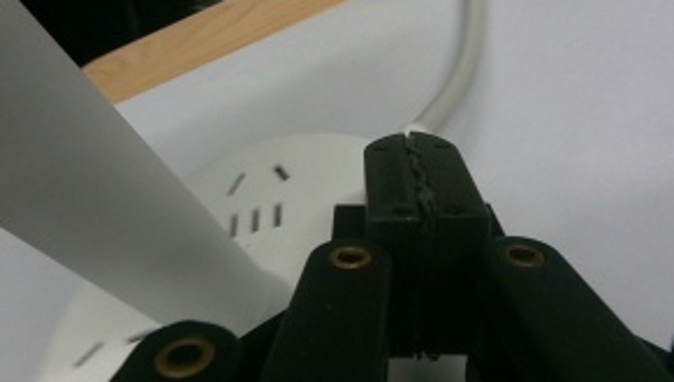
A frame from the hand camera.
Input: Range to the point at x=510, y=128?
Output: About 162 millimetres
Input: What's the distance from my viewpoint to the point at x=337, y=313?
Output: About 63 millimetres
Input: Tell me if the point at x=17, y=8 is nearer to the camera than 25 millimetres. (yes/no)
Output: No
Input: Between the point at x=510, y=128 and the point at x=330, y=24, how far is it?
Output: About 108 millimetres
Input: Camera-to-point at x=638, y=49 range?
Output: About 163 millimetres
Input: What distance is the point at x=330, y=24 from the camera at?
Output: About 231 millimetres
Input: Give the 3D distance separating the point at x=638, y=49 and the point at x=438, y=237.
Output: About 132 millimetres
